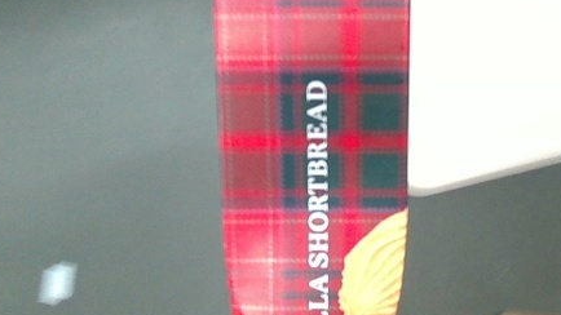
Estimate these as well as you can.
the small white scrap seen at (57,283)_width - 3.4 centimeters
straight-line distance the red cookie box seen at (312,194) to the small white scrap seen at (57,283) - 49.9 centimeters
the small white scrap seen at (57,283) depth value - 49.8 centimeters
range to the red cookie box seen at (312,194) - 10.4 centimeters
